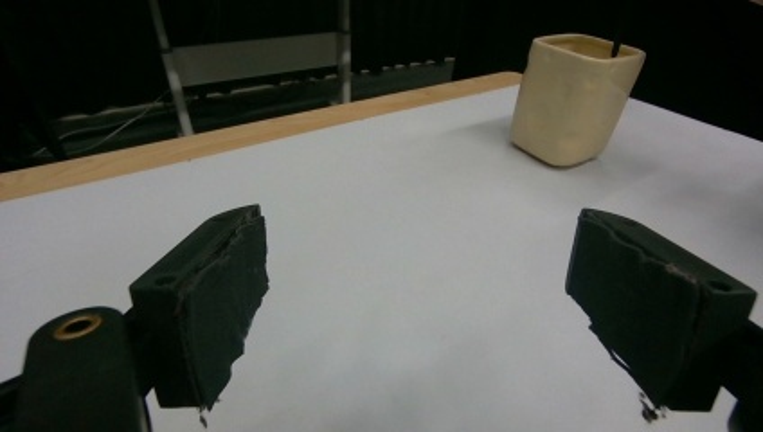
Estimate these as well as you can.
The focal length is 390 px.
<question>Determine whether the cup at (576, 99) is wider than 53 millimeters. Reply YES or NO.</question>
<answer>YES.</answer>
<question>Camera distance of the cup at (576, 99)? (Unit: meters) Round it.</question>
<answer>Approximately 0.35 meters.</answer>
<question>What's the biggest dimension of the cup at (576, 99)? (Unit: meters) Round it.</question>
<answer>Approximately 0.14 meters.</answer>
